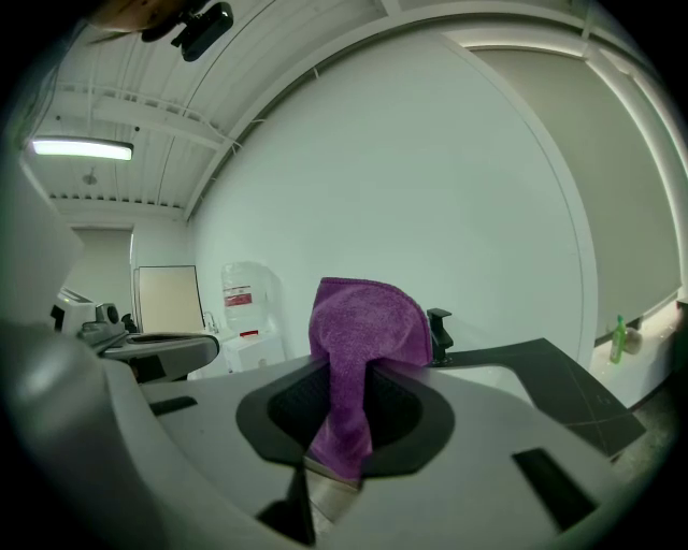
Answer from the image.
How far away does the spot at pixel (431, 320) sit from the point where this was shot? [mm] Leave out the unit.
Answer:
487
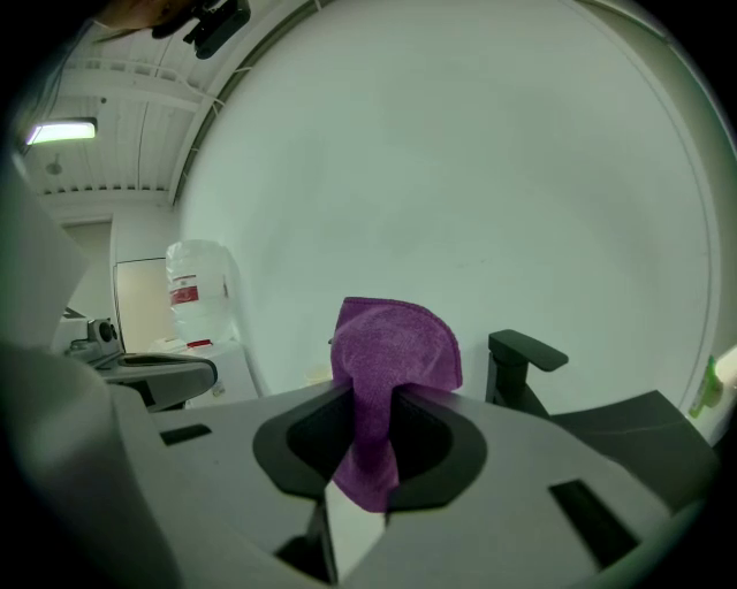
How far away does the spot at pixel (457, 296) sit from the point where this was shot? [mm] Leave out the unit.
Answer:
258
